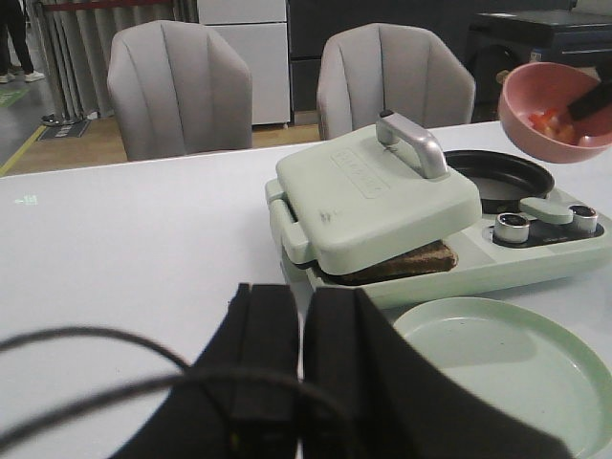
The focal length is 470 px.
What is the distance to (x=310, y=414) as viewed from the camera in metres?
0.079

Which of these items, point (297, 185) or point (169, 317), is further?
point (297, 185)

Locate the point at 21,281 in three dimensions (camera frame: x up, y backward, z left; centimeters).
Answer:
(-8.7, -56.3, 34.0)

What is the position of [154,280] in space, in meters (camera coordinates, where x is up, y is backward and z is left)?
(-0.086, -0.557, 0.180)

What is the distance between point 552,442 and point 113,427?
395 millimetres

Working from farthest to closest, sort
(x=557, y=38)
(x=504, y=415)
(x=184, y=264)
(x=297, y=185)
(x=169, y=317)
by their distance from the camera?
(x=557, y=38) > (x=184, y=264) > (x=297, y=185) > (x=169, y=317) > (x=504, y=415)

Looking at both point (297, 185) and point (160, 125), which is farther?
point (160, 125)

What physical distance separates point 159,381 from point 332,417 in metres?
0.158

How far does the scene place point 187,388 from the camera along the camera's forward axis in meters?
0.074

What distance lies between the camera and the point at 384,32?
1.450 metres

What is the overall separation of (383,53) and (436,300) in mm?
1140

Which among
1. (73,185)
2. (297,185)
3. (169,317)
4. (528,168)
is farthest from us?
(73,185)

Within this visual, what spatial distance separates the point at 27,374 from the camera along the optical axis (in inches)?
17.01

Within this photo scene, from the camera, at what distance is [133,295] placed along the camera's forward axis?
534 mm

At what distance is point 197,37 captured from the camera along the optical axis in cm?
167.5

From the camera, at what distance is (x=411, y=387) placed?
0.238ft

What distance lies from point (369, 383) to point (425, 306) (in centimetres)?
40.2

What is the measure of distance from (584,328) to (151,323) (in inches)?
17.16

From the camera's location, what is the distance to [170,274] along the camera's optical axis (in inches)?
22.28

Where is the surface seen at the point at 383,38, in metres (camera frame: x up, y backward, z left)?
(0.521, -1.449, -0.237)

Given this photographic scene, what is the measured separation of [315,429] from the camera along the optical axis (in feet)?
0.256

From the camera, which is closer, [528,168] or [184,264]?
[184,264]

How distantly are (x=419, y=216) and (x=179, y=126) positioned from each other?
1.457 metres
